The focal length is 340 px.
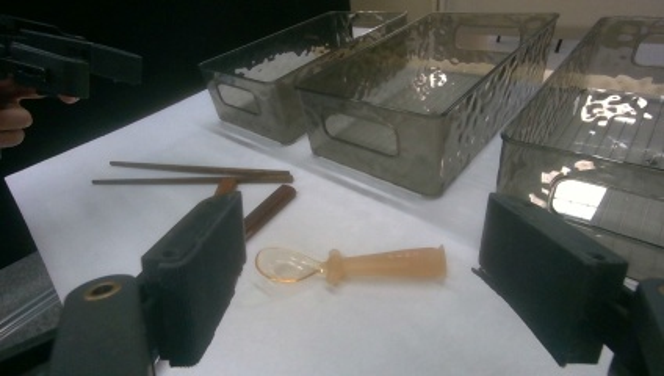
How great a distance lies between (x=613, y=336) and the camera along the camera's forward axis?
2.39 inches

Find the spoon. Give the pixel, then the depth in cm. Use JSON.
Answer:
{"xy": [353, 263], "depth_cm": 23.5}

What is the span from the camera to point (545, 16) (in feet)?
1.213

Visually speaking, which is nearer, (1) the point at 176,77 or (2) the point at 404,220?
(2) the point at 404,220

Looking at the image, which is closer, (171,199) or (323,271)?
(323,271)

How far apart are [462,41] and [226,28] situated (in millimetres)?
796

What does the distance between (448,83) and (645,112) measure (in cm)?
20.1

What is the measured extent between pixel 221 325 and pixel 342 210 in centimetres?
12.8

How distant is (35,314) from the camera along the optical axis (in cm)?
107.8

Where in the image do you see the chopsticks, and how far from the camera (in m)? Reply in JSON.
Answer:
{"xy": [229, 169], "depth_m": 0.365}

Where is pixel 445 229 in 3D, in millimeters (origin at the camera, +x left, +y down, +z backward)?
(-87, 30, -256)

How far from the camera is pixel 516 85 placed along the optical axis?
0.332m

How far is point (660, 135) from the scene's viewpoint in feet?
0.975

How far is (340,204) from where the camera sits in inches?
11.71

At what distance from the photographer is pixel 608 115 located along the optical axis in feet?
1.099

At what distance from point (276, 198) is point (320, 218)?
45 mm

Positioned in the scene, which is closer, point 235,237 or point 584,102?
point 235,237

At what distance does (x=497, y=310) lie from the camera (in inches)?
7.92

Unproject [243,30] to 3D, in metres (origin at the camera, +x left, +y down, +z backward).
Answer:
(0.267, -0.486, -1.036)
